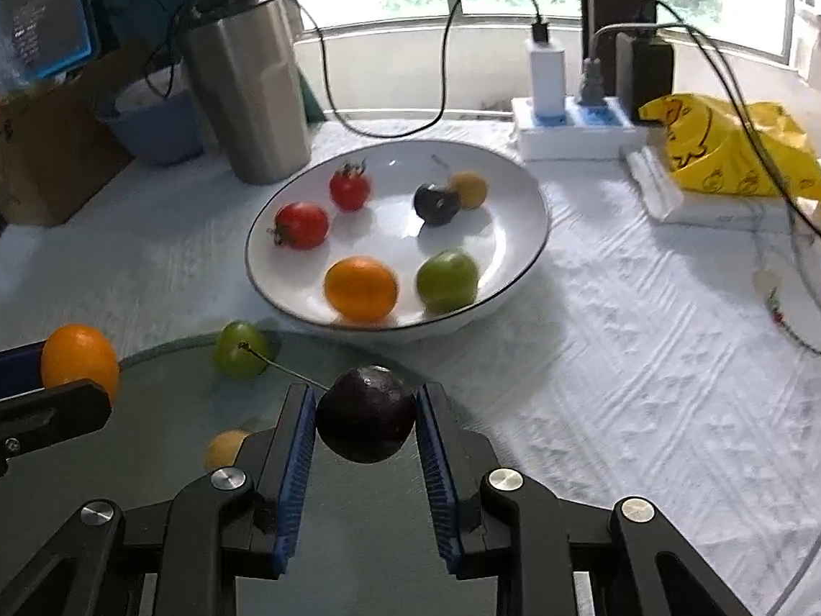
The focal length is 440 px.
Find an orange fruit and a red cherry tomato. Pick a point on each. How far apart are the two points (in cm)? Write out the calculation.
Orange fruit: pixel (360, 287), depth ~ 21.1 cm
Red cherry tomato: pixel (299, 222), depth ~ 26.6 cm
Offset across the image ~ 5.4 cm
Depth offset = 26.6 - 21.1 = 5.5 cm
Distance = sqrt(offset across the image**2 + depth offset**2) = sqrt(5.4**2 + 5.5**2) = 7.7 cm
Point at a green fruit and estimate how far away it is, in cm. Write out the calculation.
Pixel: (447, 278)
Edge pixels: (417, 292), (478, 270)
Apparent span = sqrt((478 - 417)**2 + (292 - 270)**2) = 65 px
Real span ~ 3.1 cm
Distance from the camera = focal length * real span / apparent span = 440 * 3.1 / 65 = 21.0 cm
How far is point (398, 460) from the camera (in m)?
0.172
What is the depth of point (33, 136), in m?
0.342
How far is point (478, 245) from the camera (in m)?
0.253
